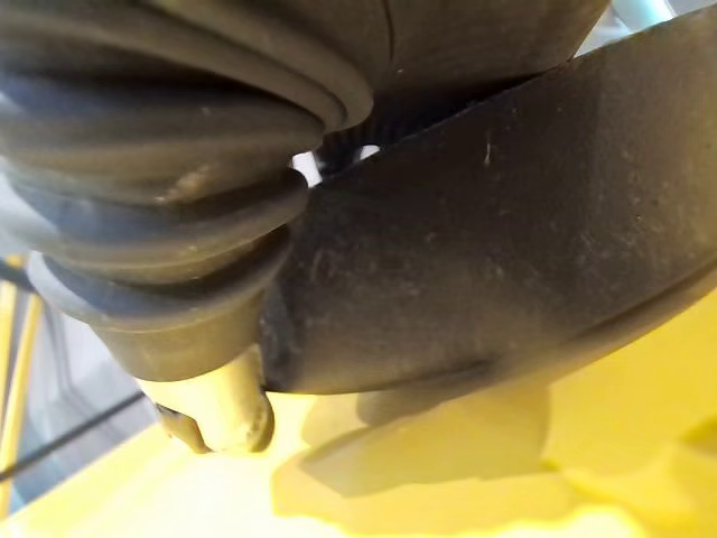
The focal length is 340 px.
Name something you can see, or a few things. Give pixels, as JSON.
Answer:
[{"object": "black housing", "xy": [504, 224]}]

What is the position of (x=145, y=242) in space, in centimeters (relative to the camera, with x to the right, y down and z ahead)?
(-2.5, -0.5, 4.1)

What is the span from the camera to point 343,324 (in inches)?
3.37

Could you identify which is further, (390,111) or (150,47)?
(390,111)

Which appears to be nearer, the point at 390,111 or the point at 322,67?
the point at 322,67

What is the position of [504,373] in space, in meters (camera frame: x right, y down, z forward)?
(0.042, 0.024, 0.091)

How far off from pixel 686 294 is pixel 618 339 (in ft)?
0.073

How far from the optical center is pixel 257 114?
1.77 inches

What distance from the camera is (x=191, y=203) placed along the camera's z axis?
1.70 inches

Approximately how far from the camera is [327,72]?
0.046 metres

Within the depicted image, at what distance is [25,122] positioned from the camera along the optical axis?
0.099 feet

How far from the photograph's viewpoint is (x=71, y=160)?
33 mm

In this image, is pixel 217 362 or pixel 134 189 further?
pixel 217 362

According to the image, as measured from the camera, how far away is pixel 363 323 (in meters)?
0.086

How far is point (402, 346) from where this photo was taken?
0.286ft

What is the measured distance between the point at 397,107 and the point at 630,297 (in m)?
0.079

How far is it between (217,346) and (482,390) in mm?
76
